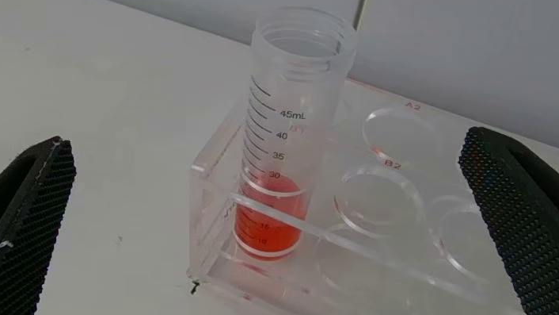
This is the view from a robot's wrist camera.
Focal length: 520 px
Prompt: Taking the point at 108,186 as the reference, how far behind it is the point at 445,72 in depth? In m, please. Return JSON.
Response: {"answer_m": 0.073}

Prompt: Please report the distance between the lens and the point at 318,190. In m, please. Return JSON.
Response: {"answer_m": 0.269}

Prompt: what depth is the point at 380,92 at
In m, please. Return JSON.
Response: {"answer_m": 0.336}

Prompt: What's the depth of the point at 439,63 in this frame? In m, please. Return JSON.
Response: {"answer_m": 0.328}

